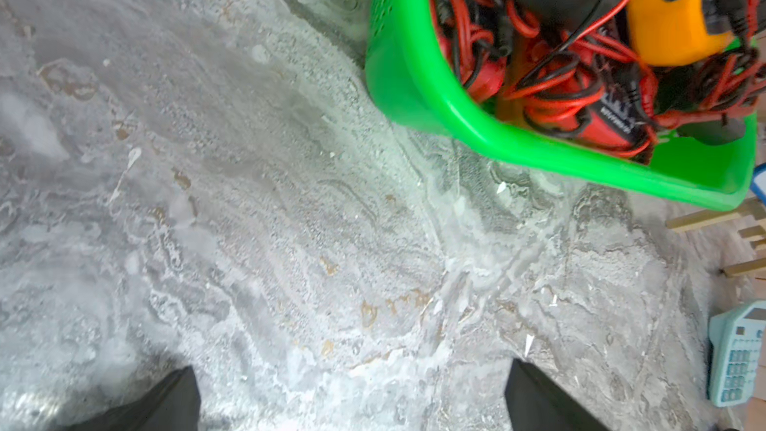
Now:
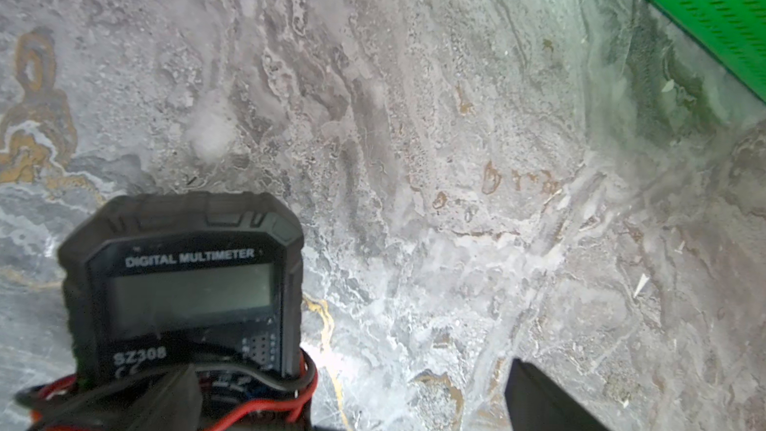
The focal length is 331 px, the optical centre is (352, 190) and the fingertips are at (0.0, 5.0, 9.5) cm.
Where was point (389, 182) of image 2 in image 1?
[279, 350]
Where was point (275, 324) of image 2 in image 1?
out of view
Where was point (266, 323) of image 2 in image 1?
out of view
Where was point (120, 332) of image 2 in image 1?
out of view
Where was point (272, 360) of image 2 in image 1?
out of view
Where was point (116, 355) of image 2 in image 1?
out of view
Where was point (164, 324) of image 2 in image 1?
out of view
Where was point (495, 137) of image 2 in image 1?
[363, 281]
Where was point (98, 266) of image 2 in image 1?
out of view
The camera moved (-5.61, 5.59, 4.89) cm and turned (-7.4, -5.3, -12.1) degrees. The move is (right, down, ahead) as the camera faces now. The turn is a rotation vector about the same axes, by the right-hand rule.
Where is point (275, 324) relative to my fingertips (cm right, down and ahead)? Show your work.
In image 1: out of view, so can't triangulate
Estimated depth ≈ 9.9 cm
Right of the camera ≈ -2.3 cm
Down from the camera ≈ 3.7 cm
Offset = (right, down, depth) - fingertips = (-2.3, 3.7, 9.9) - (0.0, 5.0, 9.5) = (-2.3, -1.3, 0.4) cm
Between the fingers? maybe
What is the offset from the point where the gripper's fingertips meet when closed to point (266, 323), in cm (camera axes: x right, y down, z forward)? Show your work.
In image 1: out of view, so can't triangulate
Estimated depth ≈ 9.8 cm
Right of the camera ≈ -2.5 cm
Down from the camera ≈ 3.7 cm
Offset = (right, down, depth) - fingertips = (-2.5, 3.7, 9.8) - (0.0, 5.0, 9.5) = (-2.5, -1.3, 0.3) cm
Between the fingers? maybe
